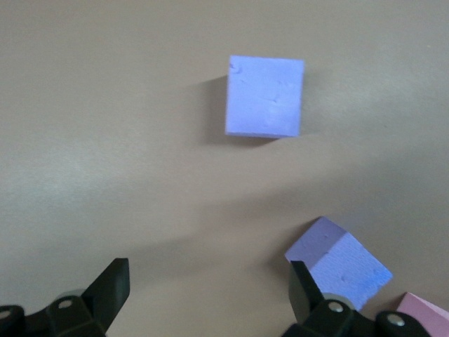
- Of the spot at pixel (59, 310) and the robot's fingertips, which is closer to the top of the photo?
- the robot's fingertips
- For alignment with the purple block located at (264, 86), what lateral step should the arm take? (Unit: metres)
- right: 0.041 metres
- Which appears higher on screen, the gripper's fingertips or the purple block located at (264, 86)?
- the purple block located at (264, 86)
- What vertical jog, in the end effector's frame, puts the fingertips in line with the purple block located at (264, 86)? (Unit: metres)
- up: 0.126 metres
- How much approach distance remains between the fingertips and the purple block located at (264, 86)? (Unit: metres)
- 0.067 metres
